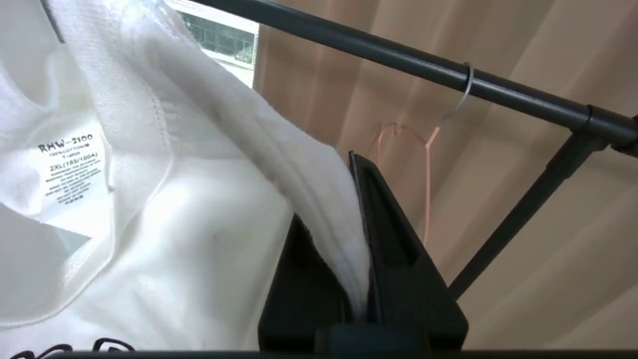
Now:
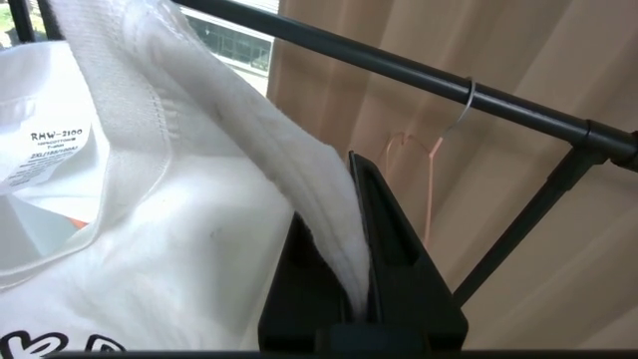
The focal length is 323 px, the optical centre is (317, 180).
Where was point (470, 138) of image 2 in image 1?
[463, 126]
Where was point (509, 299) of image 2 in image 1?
[504, 286]
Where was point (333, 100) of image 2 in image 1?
[322, 91]
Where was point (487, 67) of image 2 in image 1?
[481, 52]
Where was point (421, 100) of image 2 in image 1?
[413, 88]
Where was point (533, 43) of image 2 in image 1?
[528, 26]
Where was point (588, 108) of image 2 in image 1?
[580, 92]
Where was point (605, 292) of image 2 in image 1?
[597, 275]
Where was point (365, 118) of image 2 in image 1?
[355, 108]
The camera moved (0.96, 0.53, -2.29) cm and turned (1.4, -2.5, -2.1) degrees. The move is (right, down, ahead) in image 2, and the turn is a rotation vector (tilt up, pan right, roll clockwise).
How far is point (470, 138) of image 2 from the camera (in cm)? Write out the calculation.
In image 1: (463, 126)
Lens distortion: small
Corrected for the turn = (463, 126) rotated by (-1.4, 2.5, 2.1) degrees = (482, 139)
Shift in x = 482 - 470 = 12 px
Pixels from centre = 482 - 317 = 165 px
Depth = (focal length * move right - pixels from centre * move ahead) / shift = (323 * 0.96 - 165 * (-2.29)) / 12 = (310.08 - (-377.85)) / 12 = 687.93 / 12 = 57.3 cm
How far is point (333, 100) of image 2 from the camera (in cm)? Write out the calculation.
In image 1: (322, 91)
Lens distortion: small
Corrected for the turn = (322, 91) rotated by (-1.4, 2.5, 2.1) degrees = (339, 100)
Shift in x = 339 - 333 = 6 px, too small to triangulate
Depth by eye: about 62.9 cm
